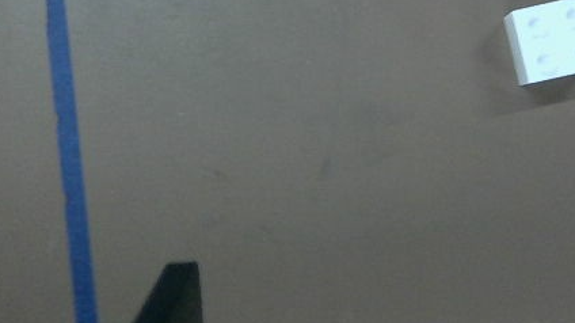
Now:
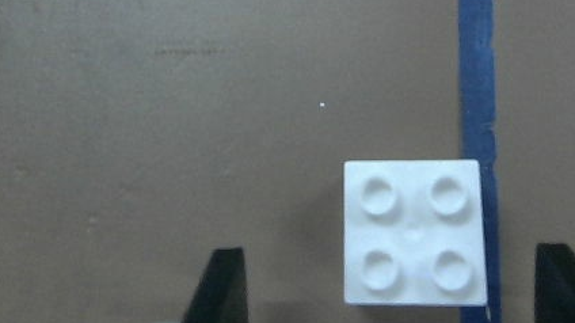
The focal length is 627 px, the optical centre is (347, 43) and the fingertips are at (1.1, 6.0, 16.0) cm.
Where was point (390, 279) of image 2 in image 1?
[554, 65]
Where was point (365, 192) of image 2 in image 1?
[528, 24]
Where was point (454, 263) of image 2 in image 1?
out of view
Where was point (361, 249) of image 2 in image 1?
[533, 54]
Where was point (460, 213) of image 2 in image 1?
out of view
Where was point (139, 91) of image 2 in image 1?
out of view
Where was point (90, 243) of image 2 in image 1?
[363, 90]
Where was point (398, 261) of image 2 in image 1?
[554, 56]
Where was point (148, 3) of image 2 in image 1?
out of view
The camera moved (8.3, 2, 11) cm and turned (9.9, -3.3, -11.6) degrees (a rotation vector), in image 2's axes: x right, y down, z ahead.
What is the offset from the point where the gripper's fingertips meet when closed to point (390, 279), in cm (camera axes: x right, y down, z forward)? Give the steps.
Same point in image 1: (554, 65)
Lens distortion: small
With the camera's turn undone = (554, 65) rotated by (-9.9, 3.3, 11.6) degrees = (581, 224)
Parallax in x = 581 - 390 = 191 px
Pixels from centre = 581 - 347 = 234 px
Depth = (focal length * move right - pixels from centre * move ahead) / parallax = (627 * 8.3 - 234 * 11) / 191 = (5204.1 - 2574) / 191 = 2630.1 / 191 = 13.8 cm
Right of the camera = (x - centre x) * depth / focal length = (390 - 347) * 13.8 / 627 = 0.9 cm
Down from the camera = (y - centre y) * depth / focal length = (279 - 43) * 13.8 / 627 = 5.2 cm
Offset = (right, down, depth) - fingertips = (0.9, 5.2, 13.8) - (1.1, 6.0, 16.0) = (-0.2, -0.8, -2.2) cm
Would closing now pinch that exact spot? yes
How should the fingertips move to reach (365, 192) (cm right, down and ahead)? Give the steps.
Same point in image 1: (528, 24)
Lens distortion: small
With the camera's turn undone = (528, 24) rotated by (-9.9, 3.3, 11.6) degrees = (560, 175)
Parallax in x = 560 - 365 = 195 px
Pixels from centre = 560 - 347 = 213 px
Depth = (focal length * move right - pixels from centre * move ahead) / parallax = (627 * 8.3 - 213 * 11) / 195 = (5204.1 - 2343) / 195 = 2861.1 / 195 = 14.7 cm
Right of the camera = (x - centre x) * depth / focal length = (365 - 347) * 14.7 / 627 = 0.4 cm
Down from the camera = (y - centre y) * depth / focal length = (192 - 43) * 14.7 / 627 = 3.5 cm
Offset = (right, down, depth) - fingertips = (0.4, 3.5, 14.7) - (1.1, 6.0, 16.0) = (-0.7, -2.5, -1.3) cm
Would closing now pinch that exact spot? no
